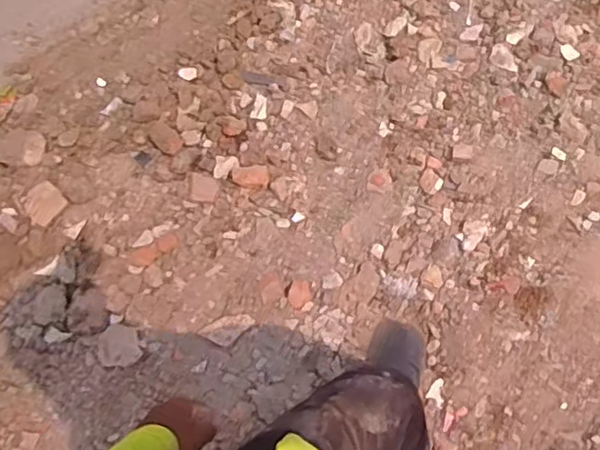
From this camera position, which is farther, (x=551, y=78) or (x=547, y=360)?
(x=551, y=78)

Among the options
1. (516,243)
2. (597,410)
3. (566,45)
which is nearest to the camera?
(597,410)

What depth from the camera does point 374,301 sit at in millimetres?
1456

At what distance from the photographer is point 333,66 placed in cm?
167.6

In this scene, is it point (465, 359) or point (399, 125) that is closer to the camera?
point (465, 359)

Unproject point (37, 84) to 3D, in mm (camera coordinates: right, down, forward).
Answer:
(-740, -405, 1780)

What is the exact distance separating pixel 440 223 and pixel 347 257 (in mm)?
253

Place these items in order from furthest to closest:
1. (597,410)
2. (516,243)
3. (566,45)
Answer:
1. (566,45)
2. (516,243)
3. (597,410)

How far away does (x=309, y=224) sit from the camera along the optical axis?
1545 mm

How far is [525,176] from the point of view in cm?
147.8

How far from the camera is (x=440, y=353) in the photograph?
1407 millimetres

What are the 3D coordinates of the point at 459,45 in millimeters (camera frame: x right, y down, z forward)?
(454, -512, 1638)

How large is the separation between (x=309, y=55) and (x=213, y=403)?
0.956 metres

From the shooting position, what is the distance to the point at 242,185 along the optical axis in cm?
160.5

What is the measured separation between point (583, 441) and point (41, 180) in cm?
146.5

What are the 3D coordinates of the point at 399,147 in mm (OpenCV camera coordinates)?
(267, -207, 1573)

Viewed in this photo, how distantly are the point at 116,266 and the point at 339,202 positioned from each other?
584 millimetres

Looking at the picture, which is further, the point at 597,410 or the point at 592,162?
the point at 592,162

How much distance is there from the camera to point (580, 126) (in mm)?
1494

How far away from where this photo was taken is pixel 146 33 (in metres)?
1.763

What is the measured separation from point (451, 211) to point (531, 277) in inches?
10.02

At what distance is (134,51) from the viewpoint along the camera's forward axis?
5.741 feet

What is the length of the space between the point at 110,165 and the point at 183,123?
21.7cm
